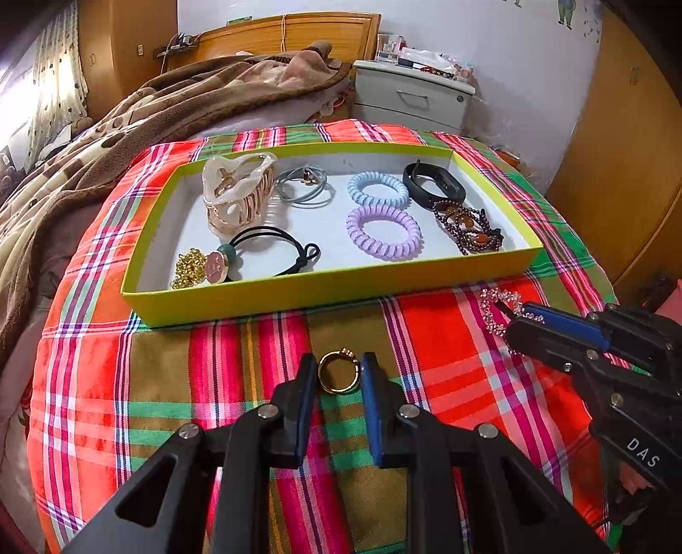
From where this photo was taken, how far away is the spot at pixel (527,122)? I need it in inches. Approximately 31.7 in.
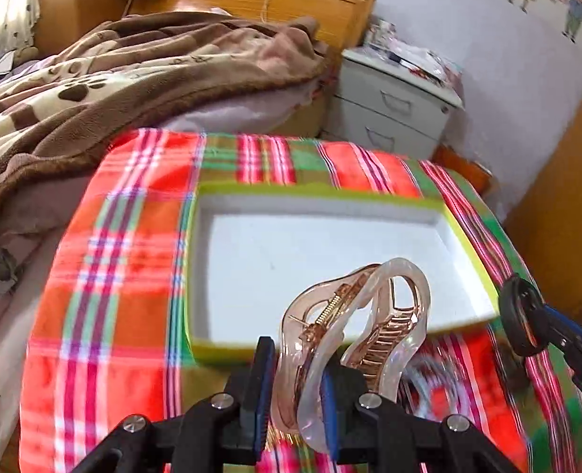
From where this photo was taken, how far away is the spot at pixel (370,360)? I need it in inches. Approximately 4.8 in.
